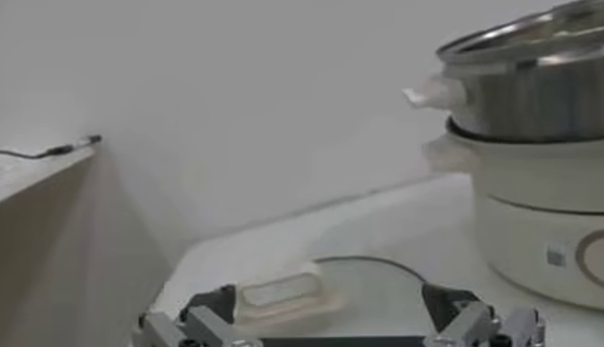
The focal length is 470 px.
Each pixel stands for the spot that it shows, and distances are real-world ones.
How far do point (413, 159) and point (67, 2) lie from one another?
0.58 m

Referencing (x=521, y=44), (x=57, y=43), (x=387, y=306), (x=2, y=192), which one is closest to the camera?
(x=521, y=44)

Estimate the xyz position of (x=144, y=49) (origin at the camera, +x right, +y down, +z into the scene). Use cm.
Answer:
(-24.1, -19.0, 72.4)

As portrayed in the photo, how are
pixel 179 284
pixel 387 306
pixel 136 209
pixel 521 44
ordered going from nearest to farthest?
pixel 521 44, pixel 387 306, pixel 179 284, pixel 136 209

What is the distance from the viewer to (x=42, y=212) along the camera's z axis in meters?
0.80

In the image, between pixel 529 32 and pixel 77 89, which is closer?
pixel 529 32

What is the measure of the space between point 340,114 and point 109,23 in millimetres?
379

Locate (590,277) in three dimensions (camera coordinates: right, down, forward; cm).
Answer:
(21.6, 7.8, 34.5)

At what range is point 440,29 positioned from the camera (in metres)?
0.71

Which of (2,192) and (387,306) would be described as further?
(2,192)

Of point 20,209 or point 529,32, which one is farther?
point 20,209

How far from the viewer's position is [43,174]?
642 mm

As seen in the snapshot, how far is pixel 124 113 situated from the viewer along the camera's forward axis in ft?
2.47

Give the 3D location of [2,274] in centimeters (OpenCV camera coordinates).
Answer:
(-53.6, 18.1, 83.2)

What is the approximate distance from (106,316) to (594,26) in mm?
865

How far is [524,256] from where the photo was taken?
0.39m

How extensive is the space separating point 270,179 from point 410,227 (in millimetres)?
257

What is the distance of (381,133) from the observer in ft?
2.47

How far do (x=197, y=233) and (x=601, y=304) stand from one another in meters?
0.61

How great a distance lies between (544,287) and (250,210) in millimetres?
502

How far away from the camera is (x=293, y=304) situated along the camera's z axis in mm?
447

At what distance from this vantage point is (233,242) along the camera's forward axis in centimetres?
75.5

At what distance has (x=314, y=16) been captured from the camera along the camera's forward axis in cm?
70.5
